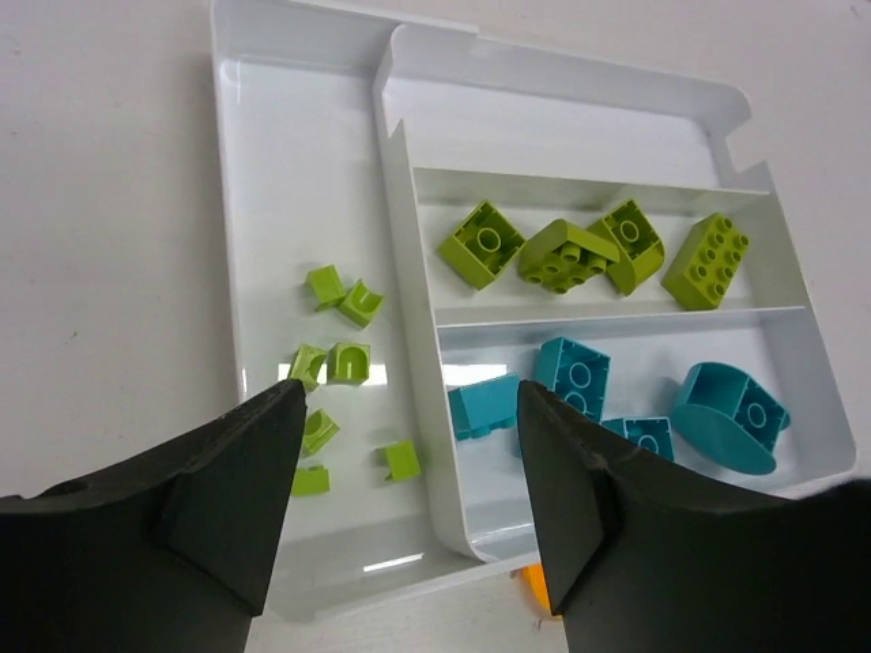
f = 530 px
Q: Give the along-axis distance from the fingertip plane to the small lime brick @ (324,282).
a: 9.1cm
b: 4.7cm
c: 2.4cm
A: a
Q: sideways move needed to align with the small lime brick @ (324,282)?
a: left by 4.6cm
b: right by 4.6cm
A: a
